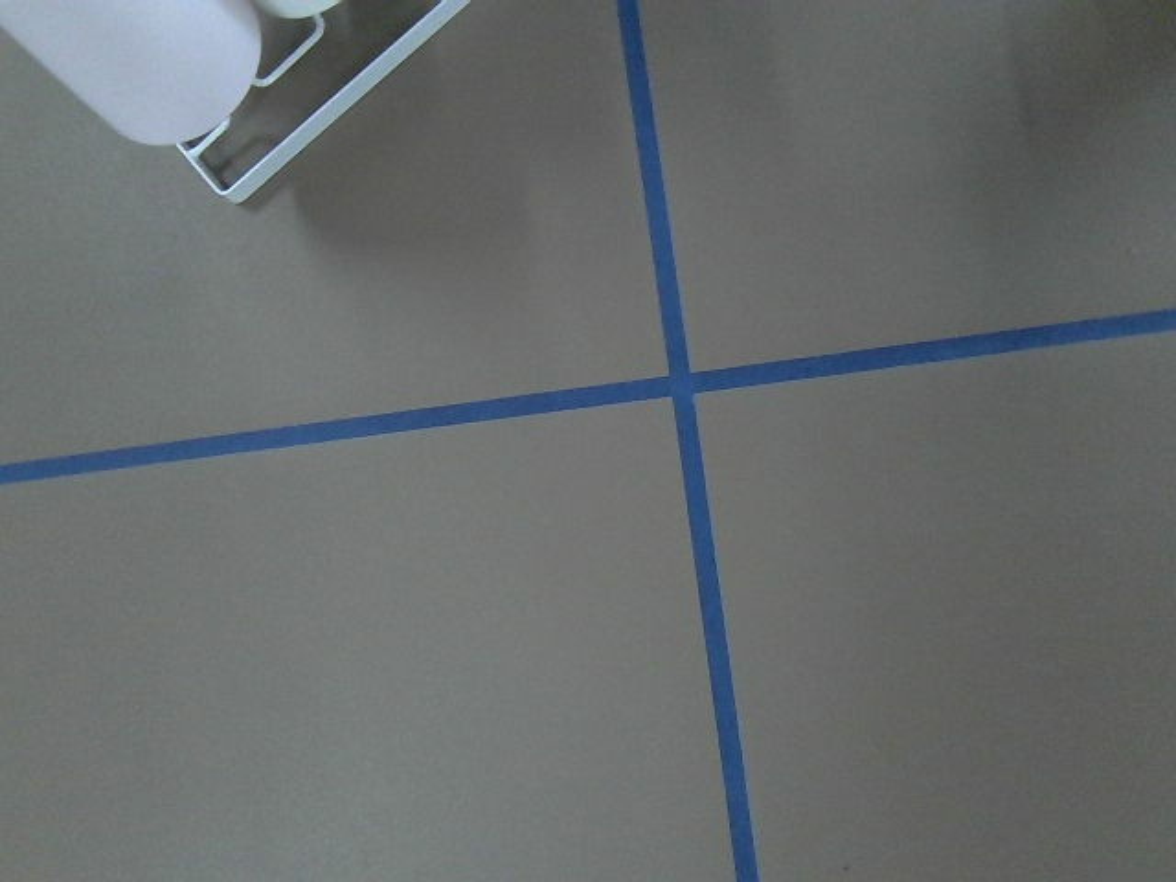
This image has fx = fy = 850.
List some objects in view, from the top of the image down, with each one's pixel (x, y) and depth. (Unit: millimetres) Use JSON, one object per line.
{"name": "white metal rack", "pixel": [337, 56], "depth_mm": 415}
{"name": "white plastic cup", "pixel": [158, 72], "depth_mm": 313}

